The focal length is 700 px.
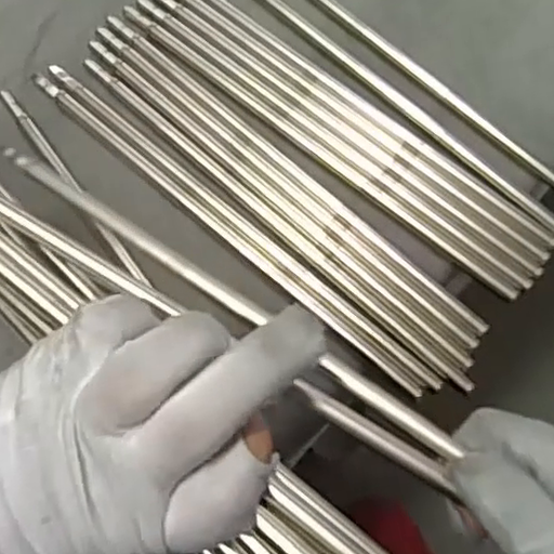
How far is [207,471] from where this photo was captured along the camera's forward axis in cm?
21.1

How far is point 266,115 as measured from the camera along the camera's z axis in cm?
33.2

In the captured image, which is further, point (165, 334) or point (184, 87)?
point (184, 87)

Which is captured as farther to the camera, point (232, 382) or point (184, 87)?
point (184, 87)

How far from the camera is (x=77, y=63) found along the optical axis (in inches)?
13.44

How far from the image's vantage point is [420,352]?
0.305 m

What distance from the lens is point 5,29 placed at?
352 millimetres

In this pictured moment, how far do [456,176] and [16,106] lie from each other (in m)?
0.215

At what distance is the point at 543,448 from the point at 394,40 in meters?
0.206

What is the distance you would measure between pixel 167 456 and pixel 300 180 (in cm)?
15.9

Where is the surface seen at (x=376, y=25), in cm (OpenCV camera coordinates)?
(5.1, -13.1, 34.5)

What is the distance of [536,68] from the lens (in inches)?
13.36

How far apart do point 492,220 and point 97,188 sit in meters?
0.184

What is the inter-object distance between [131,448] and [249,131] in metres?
0.173

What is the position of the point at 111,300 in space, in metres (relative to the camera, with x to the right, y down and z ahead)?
(-0.052, 0.006, 0.228)

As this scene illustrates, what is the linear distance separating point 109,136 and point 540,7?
0.761 ft

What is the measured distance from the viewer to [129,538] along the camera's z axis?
219 mm

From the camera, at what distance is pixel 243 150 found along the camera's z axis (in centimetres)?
32.9

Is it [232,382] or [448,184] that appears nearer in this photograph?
[232,382]

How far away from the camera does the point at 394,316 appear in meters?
0.308

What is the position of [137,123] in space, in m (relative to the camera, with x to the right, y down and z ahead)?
(-0.067, -0.075, 0.334)
